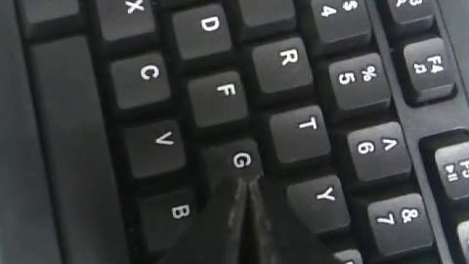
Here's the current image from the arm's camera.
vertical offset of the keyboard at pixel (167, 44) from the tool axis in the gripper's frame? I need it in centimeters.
That's 4.3 cm up, gripper frame.
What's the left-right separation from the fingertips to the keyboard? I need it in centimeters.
It comes to 2.1 cm to the left.
